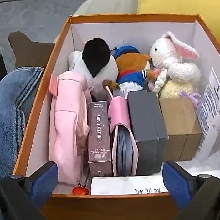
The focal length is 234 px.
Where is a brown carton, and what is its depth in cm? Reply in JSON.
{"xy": [182, 126], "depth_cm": 25.0}
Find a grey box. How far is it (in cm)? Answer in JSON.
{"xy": [146, 132], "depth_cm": 22.7}
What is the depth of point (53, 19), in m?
1.710
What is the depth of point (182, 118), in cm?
25.8
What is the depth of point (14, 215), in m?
0.069
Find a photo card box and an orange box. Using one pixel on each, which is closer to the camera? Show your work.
Photo card box: at (99, 136), depth ≈ 24.7 cm
Orange box: at (104, 206), depth ≈ 16.3 cm
Comparison: 16.3 < 24.7
Closer: orange box
